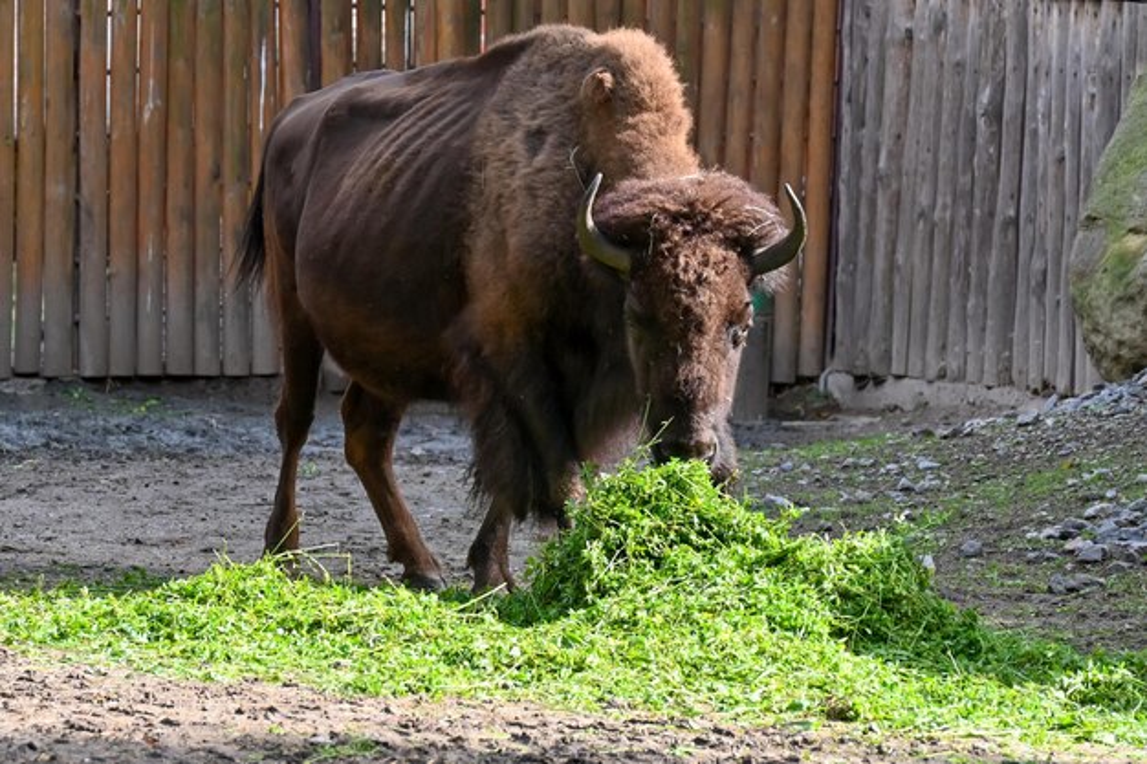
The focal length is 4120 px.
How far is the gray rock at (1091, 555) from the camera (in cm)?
1639.1
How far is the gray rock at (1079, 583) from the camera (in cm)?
1573.8
